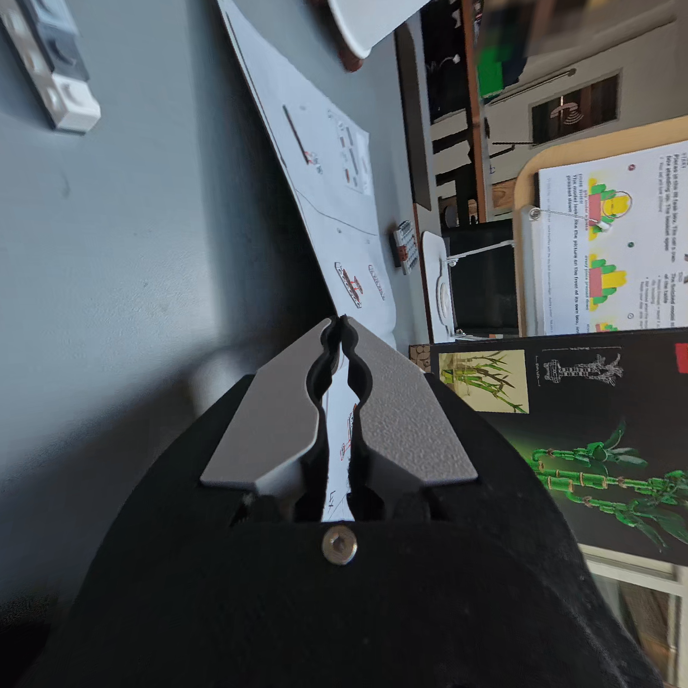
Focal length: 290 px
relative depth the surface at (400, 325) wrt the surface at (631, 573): -339.2 cm.
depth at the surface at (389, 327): 27.2 cm.
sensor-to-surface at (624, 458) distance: 25.0 cm.
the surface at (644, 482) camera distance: 24.3 cm.
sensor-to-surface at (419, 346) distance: 34.7 cm.
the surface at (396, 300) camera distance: 32.5 cm.
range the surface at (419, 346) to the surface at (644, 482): 22.4 cm.
